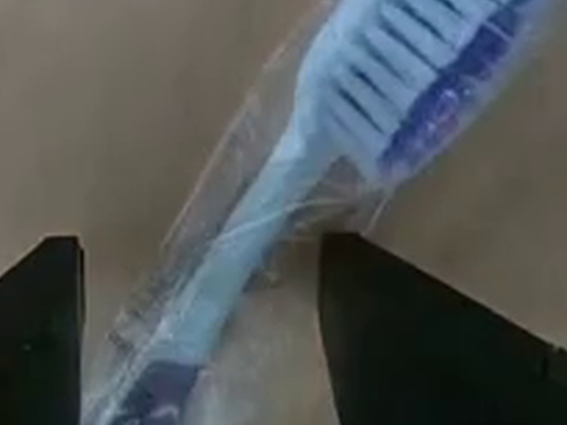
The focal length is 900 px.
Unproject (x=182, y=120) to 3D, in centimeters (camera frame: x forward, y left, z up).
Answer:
(10.8, 1.2, 1.1)

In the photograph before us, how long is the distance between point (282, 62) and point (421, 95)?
16mm

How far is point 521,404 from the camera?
0.072 metres

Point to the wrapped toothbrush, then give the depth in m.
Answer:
(329, 198), 0.108 m

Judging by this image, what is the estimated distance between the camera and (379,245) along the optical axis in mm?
113

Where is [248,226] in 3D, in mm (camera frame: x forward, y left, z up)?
(110, 5, -2)

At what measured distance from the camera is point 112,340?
118 mm

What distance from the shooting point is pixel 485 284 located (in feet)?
0.378

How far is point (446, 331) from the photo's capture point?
8.4 centimetres

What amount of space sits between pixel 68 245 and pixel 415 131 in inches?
1.59

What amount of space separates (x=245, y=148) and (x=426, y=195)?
2.2 centimetres

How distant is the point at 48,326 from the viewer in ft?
0.262

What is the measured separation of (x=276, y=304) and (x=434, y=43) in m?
0.038

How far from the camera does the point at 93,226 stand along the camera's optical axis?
0.369 ft

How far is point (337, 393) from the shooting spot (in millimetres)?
105
